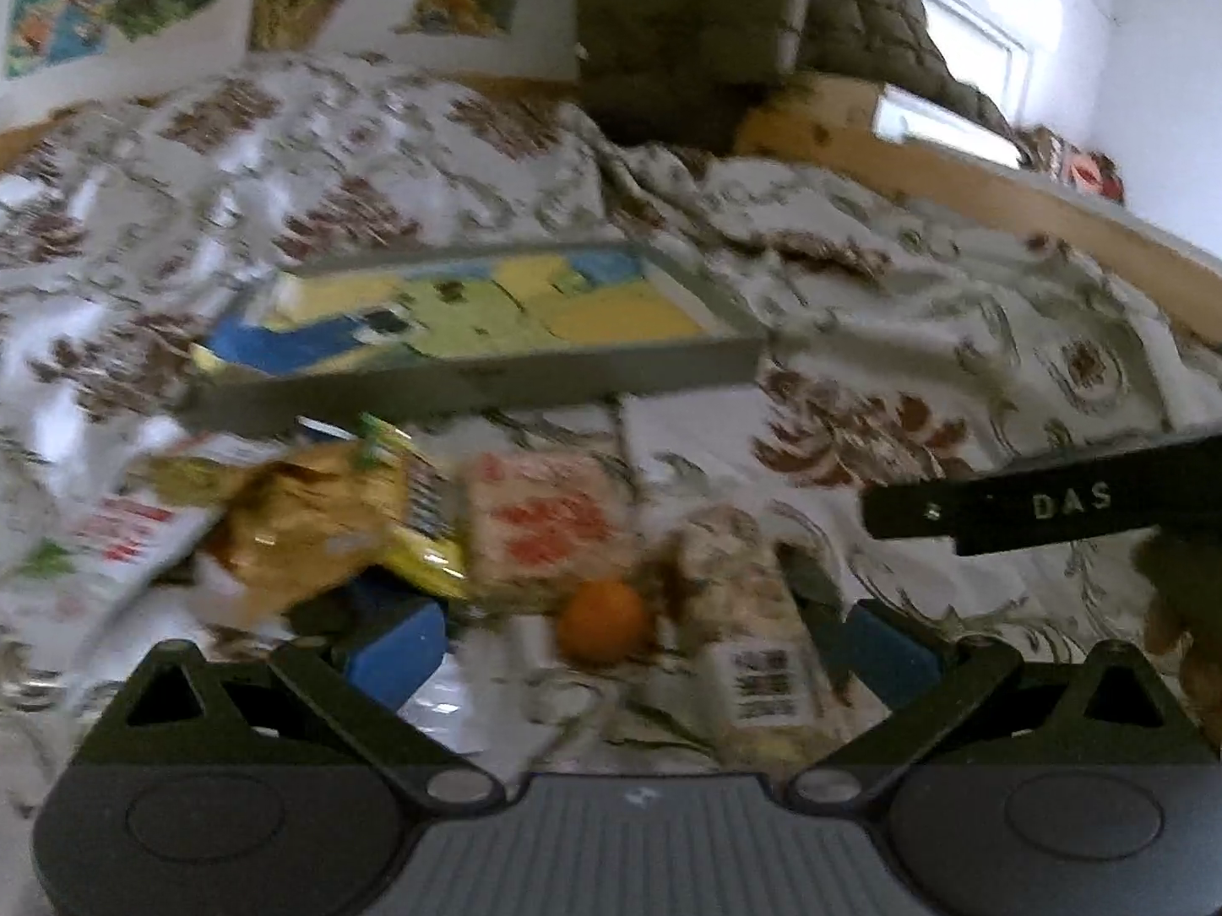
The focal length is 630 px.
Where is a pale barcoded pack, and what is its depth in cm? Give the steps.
Pixel: (756, 626)
Endpoints: (693, 665), (801, 618)
Span in the image = √((801 − 693)² + (665 − 618)²) = 118 px
Physical span ≈ 4.2 cm
Distance = focal length × physical span / span in the image = 630 × 4.2 / 118 = 22.4 cm
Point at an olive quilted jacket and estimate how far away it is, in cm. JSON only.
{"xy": [721, 10], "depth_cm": 71.4}
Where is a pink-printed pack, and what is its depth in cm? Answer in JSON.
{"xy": [545, 525], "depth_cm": 27.4}
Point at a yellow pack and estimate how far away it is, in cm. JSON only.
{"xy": [417, 525], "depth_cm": 24.1}
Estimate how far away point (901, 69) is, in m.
0.785
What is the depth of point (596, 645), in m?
0.230
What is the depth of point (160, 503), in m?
0.210
